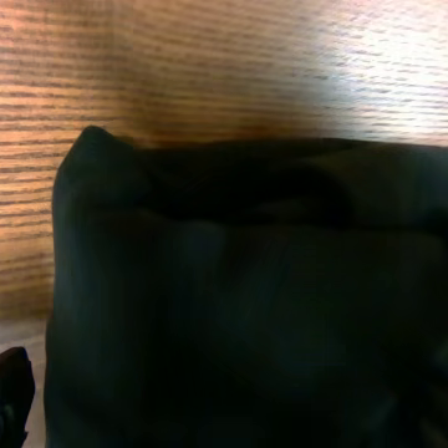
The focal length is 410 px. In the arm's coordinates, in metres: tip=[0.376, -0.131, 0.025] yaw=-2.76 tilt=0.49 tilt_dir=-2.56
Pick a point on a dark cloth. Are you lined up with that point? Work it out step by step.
Dark cloth: at (289, 271)
Going straight down, the gripper lands at: (209, 368)
Error right in the image ~ 0.018 m
Error up in the image ~ 0.023 m
Image right, in the arm's axes = (cos(yaw), sin(yaw)) = (cos(-2.76), sin(-2.76)) = (-0.928, -0.372)
Image up, in the arm's axes = (-sin(yaw), cos(yaw)) = (0.372, -0.928)
Move = error right * image right + error up * image up = 0.018 * (-0.928, -0.372) + 0.023 * (0.372, -0.928) = (-0.008, -0.028) m
New position = tip + move = (0.376, -0.131) + (-0.008, -0.028) = (0.368, -0.159) m
Distance to move = sqrt((-0.008)**2 + (-0.028)**2) = 0.029 m
Lined up (within 0.02 m)? 0.029 >= 0.02, so no
